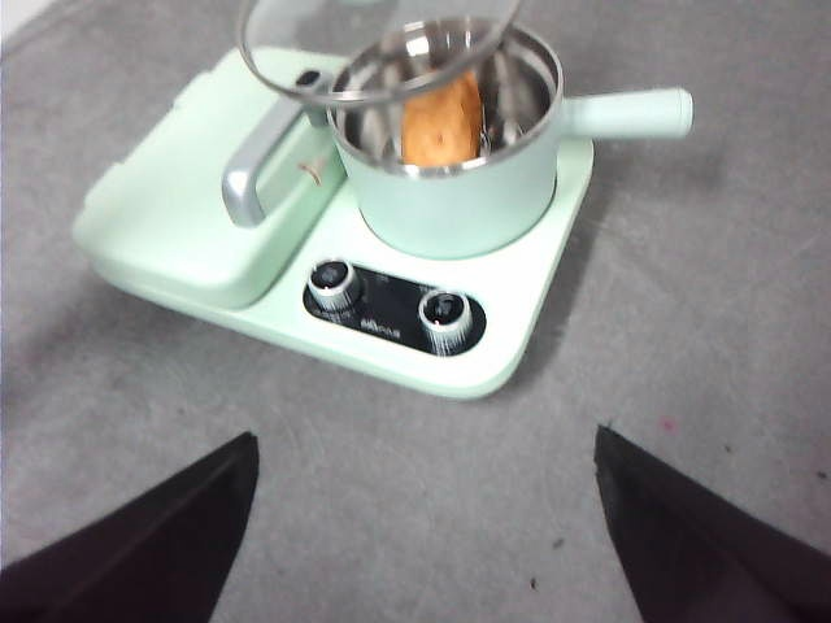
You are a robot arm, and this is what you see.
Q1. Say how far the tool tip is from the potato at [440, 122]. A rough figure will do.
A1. 30 cm

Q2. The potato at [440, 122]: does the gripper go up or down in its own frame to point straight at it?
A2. up

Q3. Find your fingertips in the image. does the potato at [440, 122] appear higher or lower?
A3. higher

